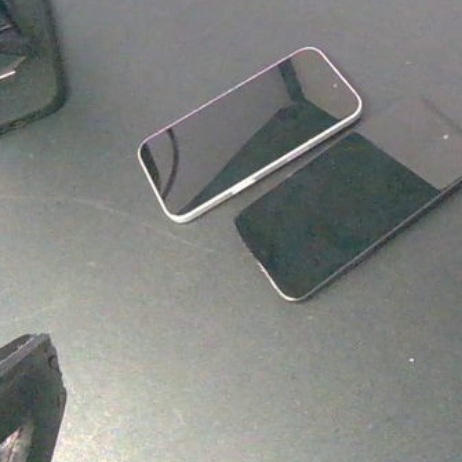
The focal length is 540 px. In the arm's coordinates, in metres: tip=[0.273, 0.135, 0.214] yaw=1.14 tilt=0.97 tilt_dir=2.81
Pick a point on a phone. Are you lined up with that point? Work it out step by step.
Phone: at (388, 171)
Going straight down, the gripper lands at: (348, 435)
Error right in the picture ≈ 0.032 m
Error up in the picture ≈ 0.146 m
Picture right, in the arm's axes = (cos(yaw), sin(yaw)) = (cos(1.14), sin(1.14)) = (0.418, 0.909)
Picture up, in the arm's axes = (-sin(yaw), cos(yaw)) = (-0.909, 0.418)
Move = error right × picture right + error up × picture up = 0.032 × (0.418, 0.909) + 0.146 × (-0.909, 0.418) = (-0.119, 0.090) m
Target = tip + move = (0.273, 0.135) + (-0.119, 0.090) = (0.154, 0.225) m
Distance to move = √((-0.119)² + 0.090²) = 0.149 m
Lined up (within 0.02 m)? 0.149 ≥ 0.02, so no
